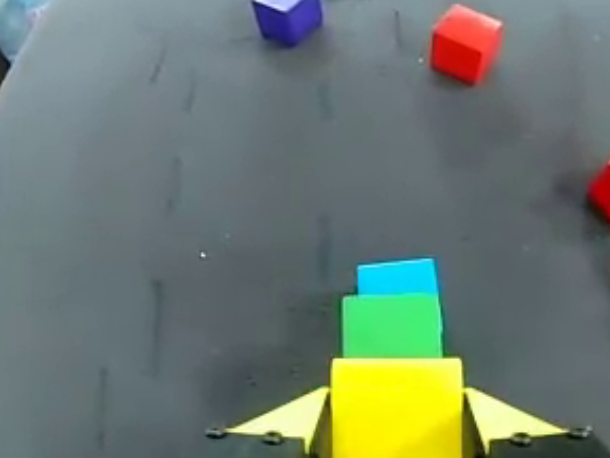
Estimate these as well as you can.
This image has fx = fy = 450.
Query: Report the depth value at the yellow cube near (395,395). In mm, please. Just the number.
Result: 102
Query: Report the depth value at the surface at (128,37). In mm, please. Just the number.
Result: 310
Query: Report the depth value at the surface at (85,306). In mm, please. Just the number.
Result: 224
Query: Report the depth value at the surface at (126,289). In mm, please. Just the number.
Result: 223
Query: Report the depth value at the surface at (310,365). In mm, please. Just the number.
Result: 192
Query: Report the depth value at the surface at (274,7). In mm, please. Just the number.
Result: 244
